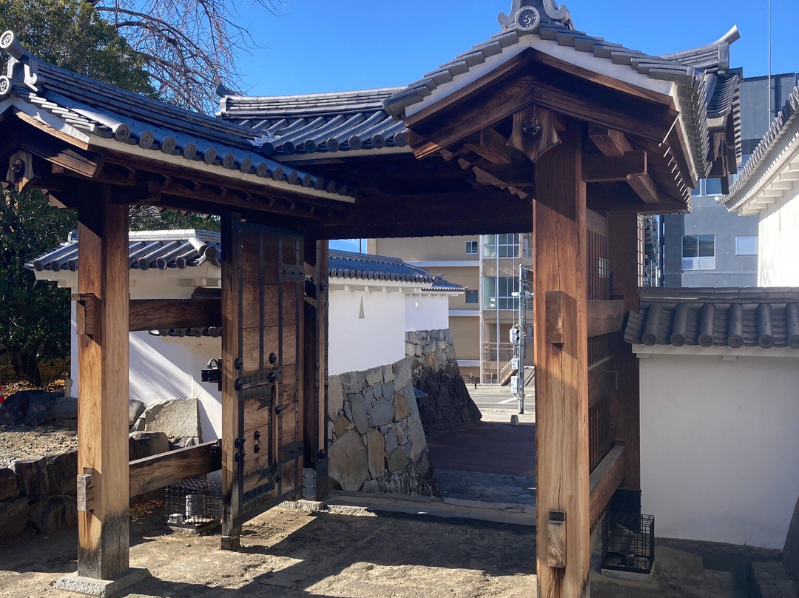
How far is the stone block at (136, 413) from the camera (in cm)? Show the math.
Edges: (133, 399), (132, 426)
Actual size ≈ 35.1 cm
Apparent size = √((133 − 132)² + (426 − 399)²) = 27 px
Focal length ≈ 670 px
Depth = focal length × actual size ÷ apparent size = 670 × 35.1 ÷ 27 = 871.0 cm
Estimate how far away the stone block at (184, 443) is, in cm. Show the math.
Edges: (169, 444), (200, 439)
Actual size ≈ 37.0 cm
Apparent size = √((200 − 169)² + (444 − 439)²) = 31 px
Depth = focal length × actual size ÷ apparent size = 670 × 37.0 ÷ 31 = 799.7 cm
